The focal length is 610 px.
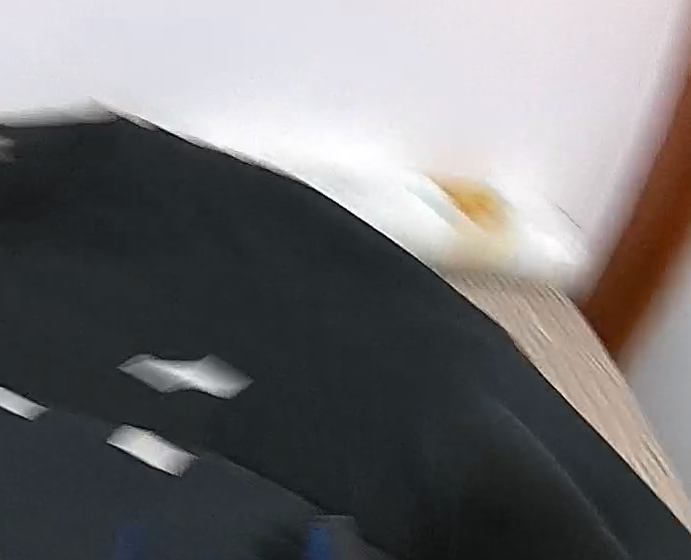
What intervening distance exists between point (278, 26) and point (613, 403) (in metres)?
0.324

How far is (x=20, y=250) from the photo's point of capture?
0.323 meters

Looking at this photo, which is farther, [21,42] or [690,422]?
[690,422]

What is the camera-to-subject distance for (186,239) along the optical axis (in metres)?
0.351

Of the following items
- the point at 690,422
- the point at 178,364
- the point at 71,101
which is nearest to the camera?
the point at 178,364

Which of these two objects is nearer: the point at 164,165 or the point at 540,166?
the point at 164,165

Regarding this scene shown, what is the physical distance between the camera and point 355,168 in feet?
1.419

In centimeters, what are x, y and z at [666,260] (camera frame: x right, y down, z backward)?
(28.2, -2.5, -47.9)

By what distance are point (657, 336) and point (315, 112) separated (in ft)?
1.136

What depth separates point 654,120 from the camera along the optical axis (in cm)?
45.9

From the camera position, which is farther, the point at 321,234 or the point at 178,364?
the point at 321,234

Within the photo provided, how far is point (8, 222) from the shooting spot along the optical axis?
32.9cm

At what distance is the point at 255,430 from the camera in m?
0.261

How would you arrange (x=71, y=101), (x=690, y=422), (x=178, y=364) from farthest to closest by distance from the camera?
1. (x=690, y=422)
2. (x=71, y=101)
3. (x=178, y=364)

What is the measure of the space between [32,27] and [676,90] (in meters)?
0.479

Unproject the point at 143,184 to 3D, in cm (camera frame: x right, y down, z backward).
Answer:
(-12.1, -6.1, -35.7)

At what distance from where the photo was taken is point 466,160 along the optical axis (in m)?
0.462

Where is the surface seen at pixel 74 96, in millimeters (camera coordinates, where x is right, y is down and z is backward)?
(-171, -126, -359)

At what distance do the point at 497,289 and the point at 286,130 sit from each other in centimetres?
18.6

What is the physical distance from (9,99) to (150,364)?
0.708 ft

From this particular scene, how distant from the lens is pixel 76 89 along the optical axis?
1.172 ft

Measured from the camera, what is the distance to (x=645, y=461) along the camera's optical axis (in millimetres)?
334

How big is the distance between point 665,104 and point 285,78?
0.314 meters
